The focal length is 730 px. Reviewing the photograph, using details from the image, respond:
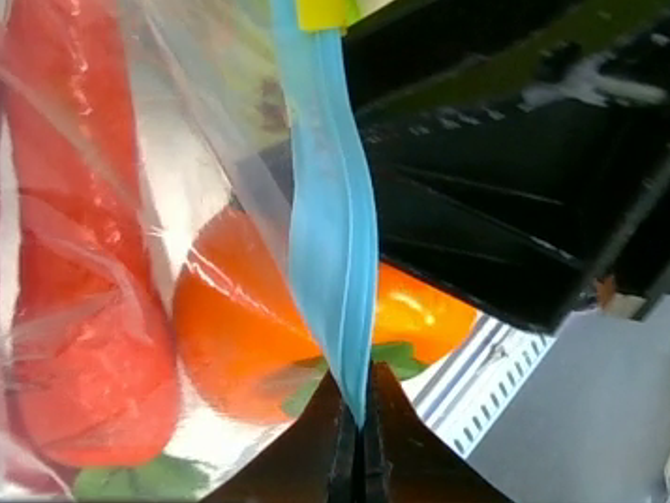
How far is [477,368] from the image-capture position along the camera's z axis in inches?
20.48

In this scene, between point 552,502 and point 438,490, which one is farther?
point 552,502

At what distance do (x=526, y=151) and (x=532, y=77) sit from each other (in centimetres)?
2.3

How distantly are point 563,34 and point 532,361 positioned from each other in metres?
0.469

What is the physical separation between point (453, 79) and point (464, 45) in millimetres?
24

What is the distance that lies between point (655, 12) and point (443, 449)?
2.83 inches

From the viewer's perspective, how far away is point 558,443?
622mm

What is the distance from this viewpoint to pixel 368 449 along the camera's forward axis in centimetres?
9.7

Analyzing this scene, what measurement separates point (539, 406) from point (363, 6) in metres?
0.387

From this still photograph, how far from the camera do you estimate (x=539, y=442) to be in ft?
1.971

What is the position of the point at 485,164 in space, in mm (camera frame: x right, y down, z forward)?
(31, -18, 150)

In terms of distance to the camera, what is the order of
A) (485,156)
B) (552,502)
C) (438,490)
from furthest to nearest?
1. (552,502)
2. (485,156)
3. (438,490)

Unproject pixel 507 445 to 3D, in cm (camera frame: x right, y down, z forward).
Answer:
(13.8, 15.5, 57.2)

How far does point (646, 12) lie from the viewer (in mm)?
110

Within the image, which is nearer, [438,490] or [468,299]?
[438,490]

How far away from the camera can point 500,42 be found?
0.159m

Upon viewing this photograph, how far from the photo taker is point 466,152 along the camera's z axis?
14.8 cm

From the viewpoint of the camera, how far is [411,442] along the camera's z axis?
98 mm

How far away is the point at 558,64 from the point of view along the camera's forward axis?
0.405ft

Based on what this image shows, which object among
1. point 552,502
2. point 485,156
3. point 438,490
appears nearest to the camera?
point 438,490

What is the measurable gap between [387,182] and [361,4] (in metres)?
0.189

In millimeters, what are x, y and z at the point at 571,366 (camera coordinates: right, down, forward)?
(200, 98, 606)
